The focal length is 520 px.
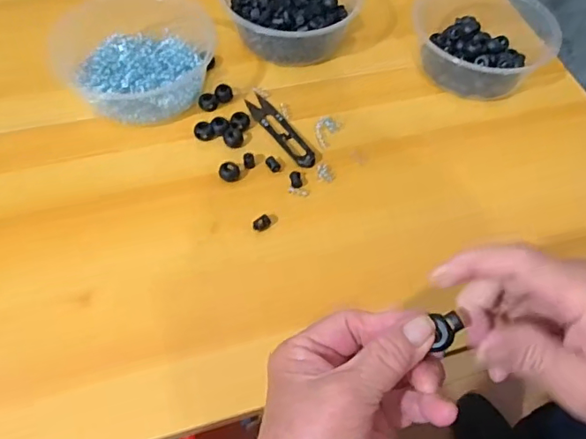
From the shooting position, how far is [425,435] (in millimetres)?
774

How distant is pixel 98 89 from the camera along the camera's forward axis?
46.4 cm

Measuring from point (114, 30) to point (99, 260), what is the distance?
23.7 cm

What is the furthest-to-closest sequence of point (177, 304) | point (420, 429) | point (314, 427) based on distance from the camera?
point (420, 429)
point (177, 304)
point (314, 427)

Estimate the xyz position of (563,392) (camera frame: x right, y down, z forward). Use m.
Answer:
(0.113, 0.073, 0.214)

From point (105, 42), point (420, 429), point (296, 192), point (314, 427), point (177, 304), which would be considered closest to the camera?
point (314, 427)

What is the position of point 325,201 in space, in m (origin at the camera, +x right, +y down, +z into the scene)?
(0.027, -0.015, 0.436)

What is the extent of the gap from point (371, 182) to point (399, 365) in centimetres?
23.8

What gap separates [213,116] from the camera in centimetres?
48.4

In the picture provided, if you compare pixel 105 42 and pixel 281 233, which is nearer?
pixel 281 233

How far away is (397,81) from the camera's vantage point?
20.14 inches

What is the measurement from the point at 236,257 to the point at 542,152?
0.952 feet

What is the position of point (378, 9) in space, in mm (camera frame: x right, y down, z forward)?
(94, -232, 573)

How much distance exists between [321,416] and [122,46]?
1.345 ft

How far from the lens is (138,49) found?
495 mm

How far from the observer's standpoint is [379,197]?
1.428 feet

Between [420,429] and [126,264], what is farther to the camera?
[420,429]

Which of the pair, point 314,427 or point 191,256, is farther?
point 191,256

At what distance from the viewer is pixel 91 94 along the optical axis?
46.4cm

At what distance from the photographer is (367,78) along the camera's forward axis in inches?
20.35

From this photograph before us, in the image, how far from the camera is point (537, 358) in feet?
0.714

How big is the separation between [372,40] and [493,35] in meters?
0.126

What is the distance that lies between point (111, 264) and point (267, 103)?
0.669ft
